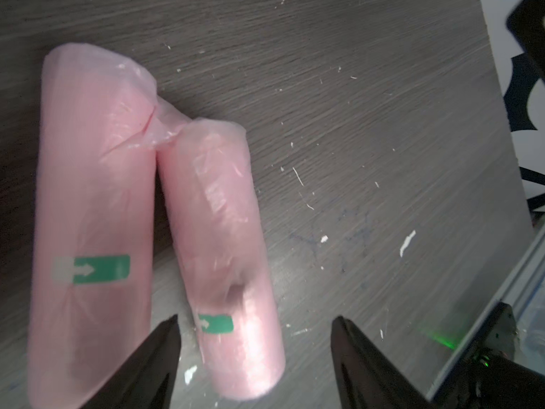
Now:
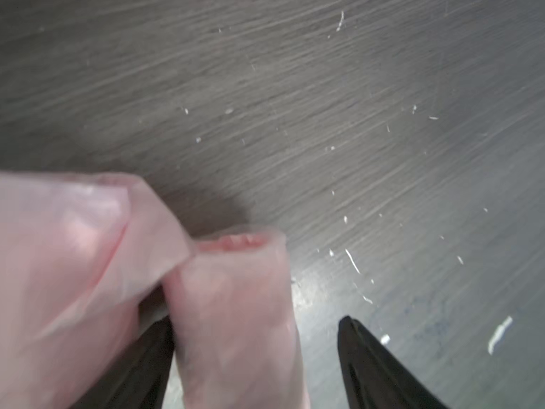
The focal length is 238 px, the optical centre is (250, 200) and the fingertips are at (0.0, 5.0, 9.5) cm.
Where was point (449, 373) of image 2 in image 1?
[372, 268]
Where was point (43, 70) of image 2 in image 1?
[54, 0]
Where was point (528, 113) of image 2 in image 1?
[421, 83]
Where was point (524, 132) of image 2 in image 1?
[418, 96]
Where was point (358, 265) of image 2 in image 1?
[302, 180]
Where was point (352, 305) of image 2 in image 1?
[299, 210]
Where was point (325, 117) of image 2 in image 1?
[274, 66]
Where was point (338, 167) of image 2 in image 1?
[285, 104]
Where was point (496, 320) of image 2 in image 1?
[404, 232]
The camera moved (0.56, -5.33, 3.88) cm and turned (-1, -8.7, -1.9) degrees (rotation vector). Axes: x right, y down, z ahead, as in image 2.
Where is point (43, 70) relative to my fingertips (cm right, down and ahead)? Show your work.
Match in image 1: (54, 0)
Lens distortion: small
Corrected for the turn = (54, 0) rotated by (1, 8.7, 1.9) degrees = (112, 8)
Shift in x = 112 - 43 = 69 px
Pixels from centre = 112 - 250 = -138 px
Depth = (focal length * move right - pixels from centre * move ahead) / shift = (238 * 0.56 - (-138) * 3.88) / 69 = (133.28 - (-535.44)) / 69 = 668.72 / 69 = 9.7 cm
Right of the camera ~ -8.5 cm
Down from the camera ~ -5.0 cm
Offset = (right, down, depth) - fingertips = (-8.5, -5.0, 9.7) - (0.0, 5.0, 9.5) = (-8.5, -10.0, 0.2) cm
If I closed now, would that point be between the fingertips? no
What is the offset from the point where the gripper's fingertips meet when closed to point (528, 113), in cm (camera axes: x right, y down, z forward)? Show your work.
Match in image 1: (421, 83)
Lens distortion: small, but non-square pixels can throw off triangulation
Estimated depth ~ 18.6 cm
Right of the camera ~ 21.9 cm
Down from the camera ~ -6.4 cm
Offset = (right, down, depth) - fingertips = (21.9, -6.4, 18.6) - (0.0, 5.0, 9.5) = (21.9, -11.4, 9.1) cm
If I closed now, would that point be between the fingertips? no
